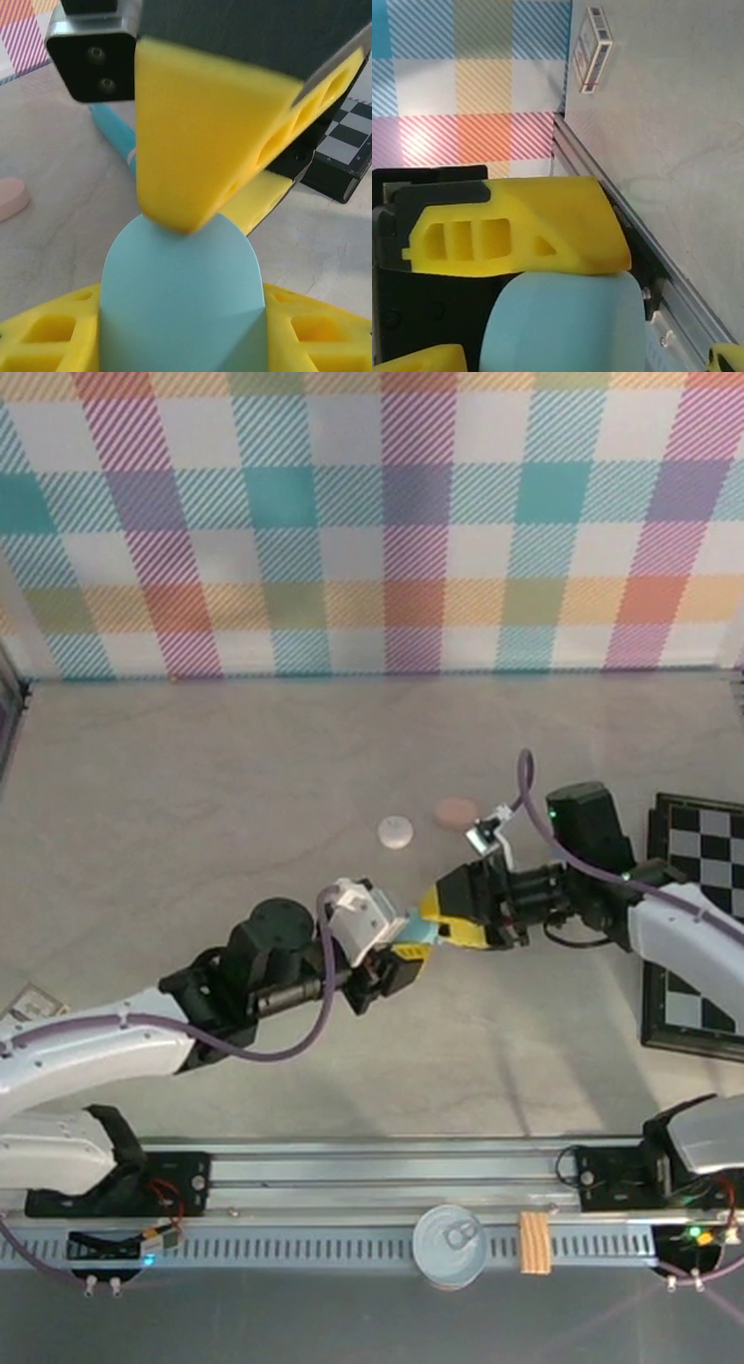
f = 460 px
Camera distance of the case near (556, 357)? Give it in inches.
3.4 inches
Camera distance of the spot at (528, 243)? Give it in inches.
4.2 inches
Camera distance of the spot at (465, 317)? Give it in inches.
6.4 inches
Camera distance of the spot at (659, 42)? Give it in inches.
16.4 inches
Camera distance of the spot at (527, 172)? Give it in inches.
32.2 inches
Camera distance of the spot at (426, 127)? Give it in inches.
28.7 inches
